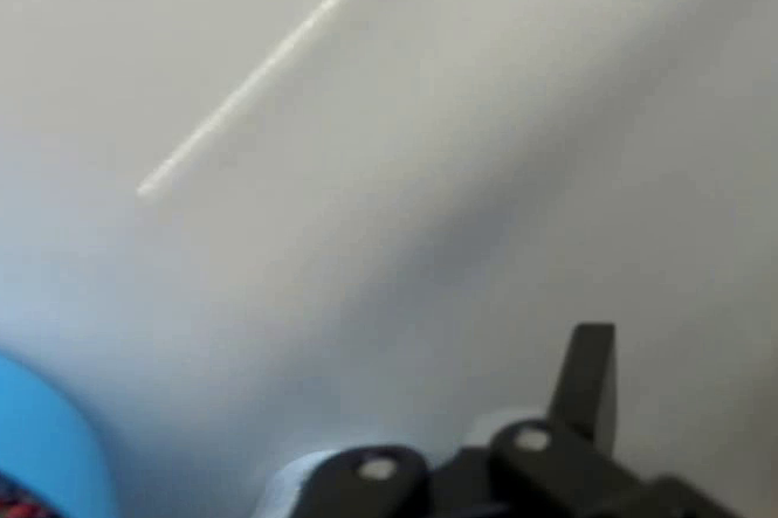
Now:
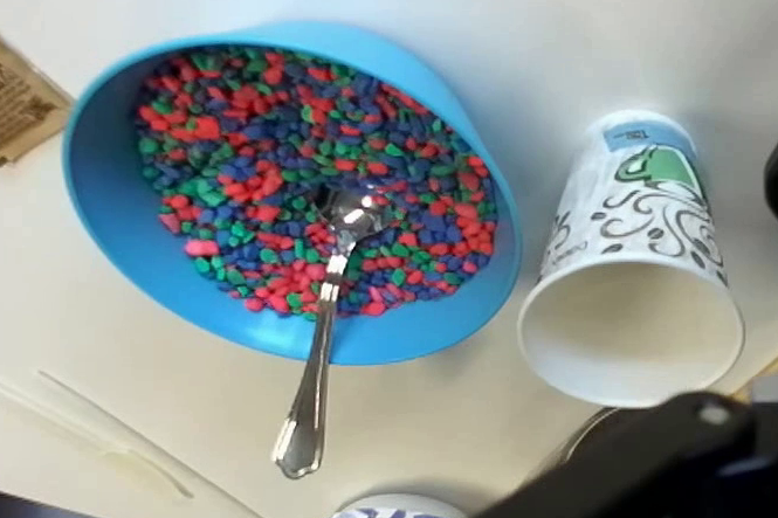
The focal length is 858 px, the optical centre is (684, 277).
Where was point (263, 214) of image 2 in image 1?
out of view
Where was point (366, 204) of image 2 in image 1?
out of view
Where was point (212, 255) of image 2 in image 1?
out of view
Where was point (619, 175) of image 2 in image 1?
out of view
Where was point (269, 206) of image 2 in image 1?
out of view
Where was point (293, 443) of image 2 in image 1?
out of view
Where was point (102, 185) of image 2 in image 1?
out of view
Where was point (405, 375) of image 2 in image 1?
out of view
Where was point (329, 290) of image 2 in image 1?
out of view
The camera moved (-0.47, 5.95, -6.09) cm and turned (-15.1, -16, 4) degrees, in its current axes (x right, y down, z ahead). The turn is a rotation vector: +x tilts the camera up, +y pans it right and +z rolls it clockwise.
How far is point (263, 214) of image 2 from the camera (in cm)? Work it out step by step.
Match in image 1: out of view, so can't triangulate
Estimated depth ~ 38.9 cm
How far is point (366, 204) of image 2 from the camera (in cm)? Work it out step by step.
Match in image 1: out of view, so can't triangulate
Estimated depth ~ 39.0 cm
